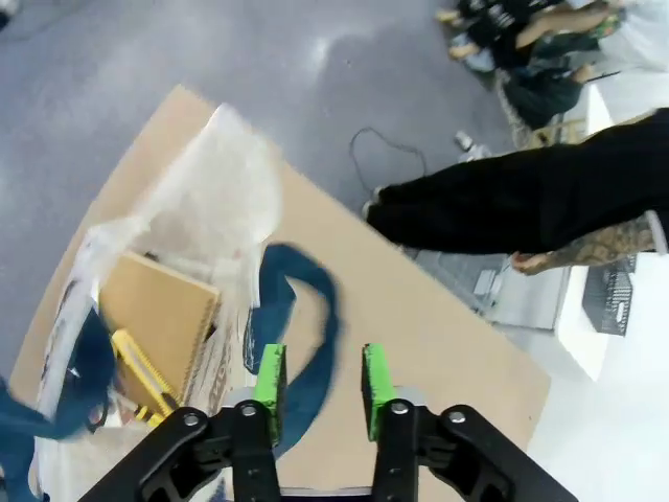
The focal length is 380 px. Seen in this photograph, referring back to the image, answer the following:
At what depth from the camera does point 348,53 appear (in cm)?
168.8

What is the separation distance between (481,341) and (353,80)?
1437mm

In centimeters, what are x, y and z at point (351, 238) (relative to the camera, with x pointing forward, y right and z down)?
(59.6, 4.0, -3.2)

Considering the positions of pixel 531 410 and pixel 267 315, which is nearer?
pixel 267 315

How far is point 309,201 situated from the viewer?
566mm

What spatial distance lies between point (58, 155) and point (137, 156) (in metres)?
0.887

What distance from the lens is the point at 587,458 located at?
108.9 centimetres

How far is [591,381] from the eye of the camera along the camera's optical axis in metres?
1.312

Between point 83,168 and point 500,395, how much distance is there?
4.502 ft

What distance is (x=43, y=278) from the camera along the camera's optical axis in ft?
3.190

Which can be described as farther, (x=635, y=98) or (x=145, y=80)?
(x=635, y=98)

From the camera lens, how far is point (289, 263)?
1.774 ft

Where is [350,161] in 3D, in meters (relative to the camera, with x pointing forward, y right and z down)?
(1.656, 0.109, -0.436)

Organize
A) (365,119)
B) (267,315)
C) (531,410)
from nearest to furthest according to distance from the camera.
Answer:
(267,315) → (531,410) → (365,119)

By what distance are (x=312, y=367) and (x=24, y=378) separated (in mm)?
404

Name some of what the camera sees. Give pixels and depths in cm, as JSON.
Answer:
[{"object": "navy strap handle", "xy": [304, 325], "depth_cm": 55.5}]

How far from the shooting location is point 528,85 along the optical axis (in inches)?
81.34

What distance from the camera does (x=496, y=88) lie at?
230.4 cm
